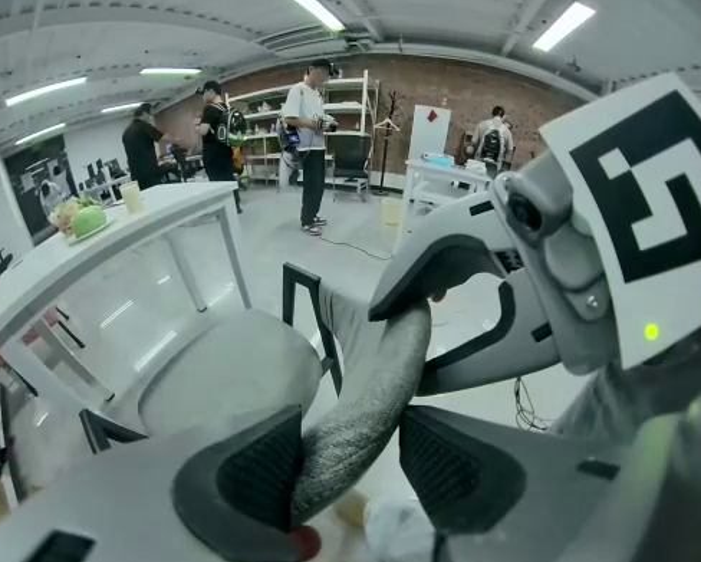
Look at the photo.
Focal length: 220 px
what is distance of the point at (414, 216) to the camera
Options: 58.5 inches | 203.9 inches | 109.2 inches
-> 109.2 inches
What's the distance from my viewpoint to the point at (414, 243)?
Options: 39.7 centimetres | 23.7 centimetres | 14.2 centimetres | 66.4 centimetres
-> 14.2 centimetres
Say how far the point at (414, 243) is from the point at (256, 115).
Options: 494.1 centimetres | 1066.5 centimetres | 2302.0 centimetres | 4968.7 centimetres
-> 494.1 centimetres
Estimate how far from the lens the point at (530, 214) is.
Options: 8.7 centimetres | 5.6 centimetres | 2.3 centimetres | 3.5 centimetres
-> 8.7 centimetres
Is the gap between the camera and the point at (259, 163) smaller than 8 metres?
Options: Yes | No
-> Yes
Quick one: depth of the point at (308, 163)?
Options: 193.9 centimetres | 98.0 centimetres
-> 193.9 centimetres
